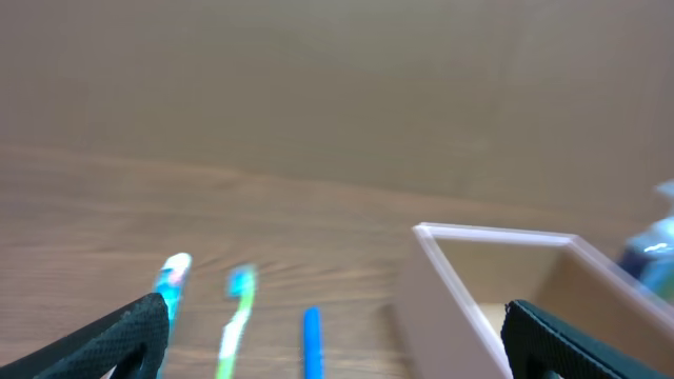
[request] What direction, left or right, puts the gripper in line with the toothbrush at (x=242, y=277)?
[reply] left
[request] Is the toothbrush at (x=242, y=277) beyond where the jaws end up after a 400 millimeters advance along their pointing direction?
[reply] no
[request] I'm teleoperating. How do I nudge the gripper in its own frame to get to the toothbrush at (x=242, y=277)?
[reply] left 103 millimeters, down 174 millimeters and forward 218 millimeters
